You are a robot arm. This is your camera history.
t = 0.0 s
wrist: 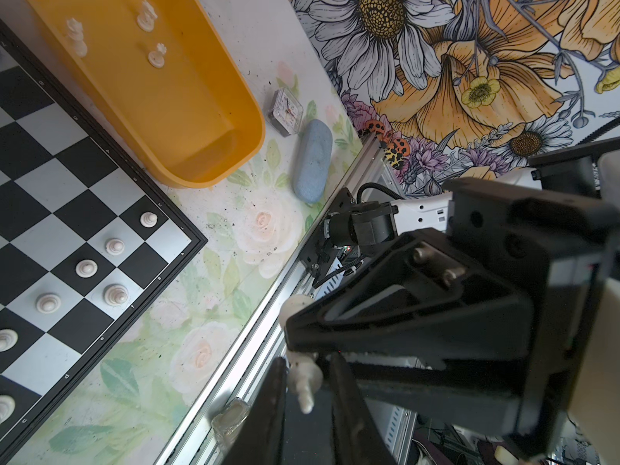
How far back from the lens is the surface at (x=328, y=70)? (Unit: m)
0.636 meters

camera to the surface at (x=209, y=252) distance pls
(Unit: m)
0.362 meters

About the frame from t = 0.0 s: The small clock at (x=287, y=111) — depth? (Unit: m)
0.451 meters

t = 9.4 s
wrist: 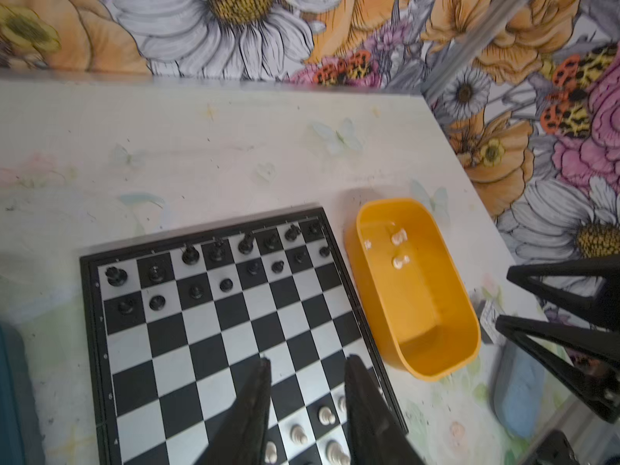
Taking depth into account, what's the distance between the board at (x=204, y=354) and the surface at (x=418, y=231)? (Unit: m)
0.387 meters

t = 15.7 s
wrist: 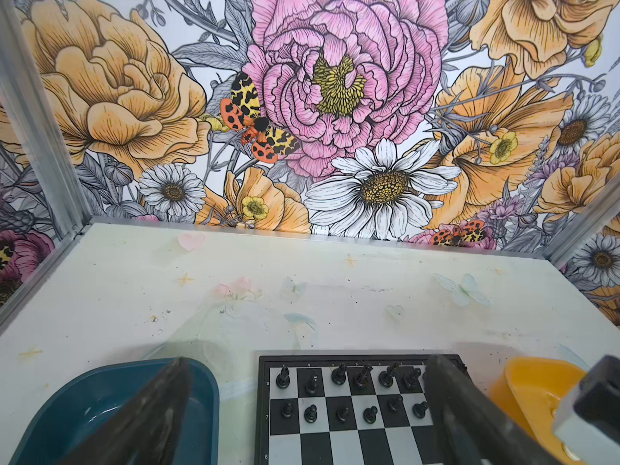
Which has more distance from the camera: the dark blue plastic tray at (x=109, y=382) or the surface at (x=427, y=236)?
The surface at (x=427, y=236)

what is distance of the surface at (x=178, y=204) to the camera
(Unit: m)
0.566 meters

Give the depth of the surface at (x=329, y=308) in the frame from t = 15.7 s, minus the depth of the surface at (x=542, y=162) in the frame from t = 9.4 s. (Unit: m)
-0.103 meters

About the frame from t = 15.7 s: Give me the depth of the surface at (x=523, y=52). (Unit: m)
0.443 meters

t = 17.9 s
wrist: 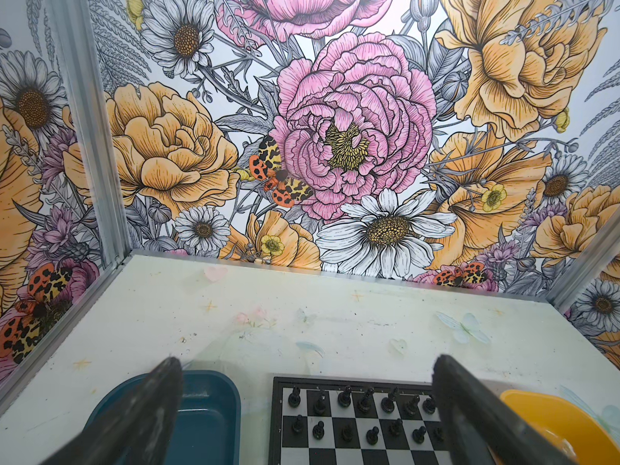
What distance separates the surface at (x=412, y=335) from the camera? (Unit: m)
0.563 meters

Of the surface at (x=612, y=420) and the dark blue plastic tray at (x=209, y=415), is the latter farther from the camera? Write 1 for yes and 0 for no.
0

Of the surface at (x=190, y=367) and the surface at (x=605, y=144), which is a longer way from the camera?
The surface at (x=605, y=144)

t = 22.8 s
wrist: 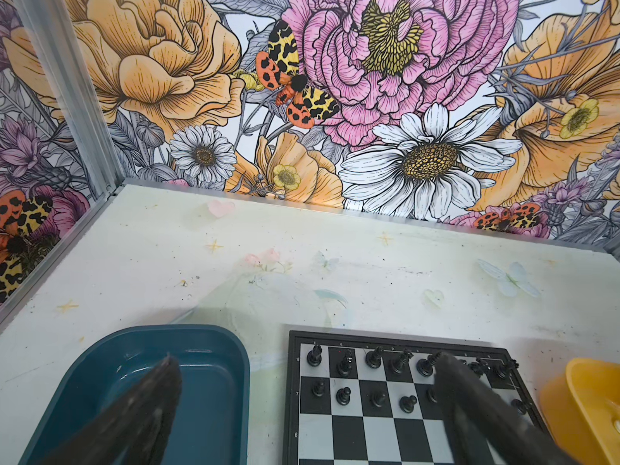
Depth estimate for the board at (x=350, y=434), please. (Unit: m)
0.064 meters

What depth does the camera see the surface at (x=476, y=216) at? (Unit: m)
0.620 meters

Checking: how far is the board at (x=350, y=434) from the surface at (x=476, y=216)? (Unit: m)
0.681 meters

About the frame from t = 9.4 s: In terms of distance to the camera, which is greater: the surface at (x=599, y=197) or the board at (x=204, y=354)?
The surface at (x=599, y=197)

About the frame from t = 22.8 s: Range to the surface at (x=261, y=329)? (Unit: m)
0.367 meters

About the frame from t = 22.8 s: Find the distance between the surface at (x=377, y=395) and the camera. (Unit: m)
0.308 meters

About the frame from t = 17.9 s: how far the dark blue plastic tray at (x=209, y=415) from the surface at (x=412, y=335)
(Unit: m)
0.407 meters

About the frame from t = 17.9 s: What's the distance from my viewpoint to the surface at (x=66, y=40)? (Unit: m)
0.412 meters

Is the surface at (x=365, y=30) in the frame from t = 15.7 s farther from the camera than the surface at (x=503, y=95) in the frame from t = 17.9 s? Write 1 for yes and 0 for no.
0

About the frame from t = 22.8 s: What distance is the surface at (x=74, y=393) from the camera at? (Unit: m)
0.245 meters

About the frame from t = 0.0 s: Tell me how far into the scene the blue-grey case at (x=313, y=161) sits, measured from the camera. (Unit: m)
0.468 meters

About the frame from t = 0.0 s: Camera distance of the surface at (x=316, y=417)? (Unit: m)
0.069 meters

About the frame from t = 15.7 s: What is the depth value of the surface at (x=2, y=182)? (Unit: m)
0.396 meters

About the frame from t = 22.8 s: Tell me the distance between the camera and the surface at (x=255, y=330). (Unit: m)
0.365 meters

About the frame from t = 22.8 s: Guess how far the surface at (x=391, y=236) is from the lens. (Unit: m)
0.546 meters

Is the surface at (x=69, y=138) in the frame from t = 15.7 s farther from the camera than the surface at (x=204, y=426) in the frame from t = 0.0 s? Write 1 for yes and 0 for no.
1

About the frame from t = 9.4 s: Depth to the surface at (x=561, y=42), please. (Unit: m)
0.513 meters

